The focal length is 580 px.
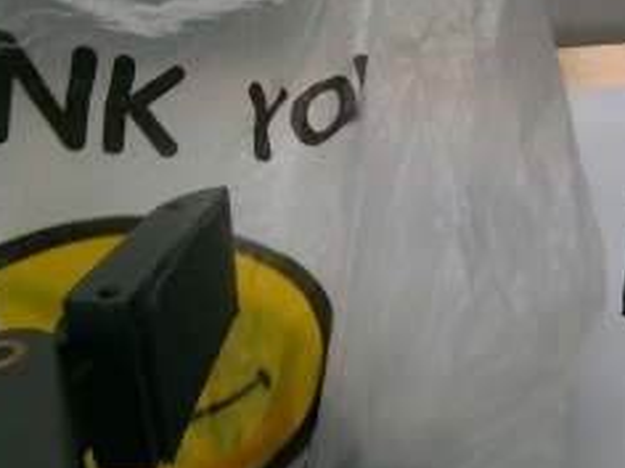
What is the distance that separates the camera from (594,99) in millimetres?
361

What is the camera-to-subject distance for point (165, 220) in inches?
3.67

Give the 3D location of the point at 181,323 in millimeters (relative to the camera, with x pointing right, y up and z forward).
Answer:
(-18, -12, 83)

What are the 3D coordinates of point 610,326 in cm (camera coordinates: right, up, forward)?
(13.1, -4.1, 23.9)

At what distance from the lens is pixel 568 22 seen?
1.875 m

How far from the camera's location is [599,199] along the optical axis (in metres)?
0.293

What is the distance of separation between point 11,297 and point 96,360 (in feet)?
0.359

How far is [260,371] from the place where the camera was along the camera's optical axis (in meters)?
0.173

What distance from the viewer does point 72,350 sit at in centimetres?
7.4

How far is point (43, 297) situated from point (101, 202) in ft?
0.097

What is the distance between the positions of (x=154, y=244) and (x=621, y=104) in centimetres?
35.6

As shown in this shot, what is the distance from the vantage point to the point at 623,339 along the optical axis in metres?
0.233

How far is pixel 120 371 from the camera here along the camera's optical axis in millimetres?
74

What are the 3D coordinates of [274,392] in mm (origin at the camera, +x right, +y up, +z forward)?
(-10, -47, 175)

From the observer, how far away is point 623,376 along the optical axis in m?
0.222
